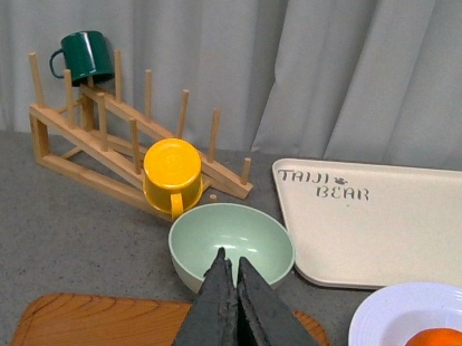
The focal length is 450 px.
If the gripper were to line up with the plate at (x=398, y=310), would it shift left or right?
Right for the plate at (x=398, y=310).
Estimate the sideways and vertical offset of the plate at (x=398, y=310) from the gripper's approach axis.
It's 0.210 m right and 0.267 m down.
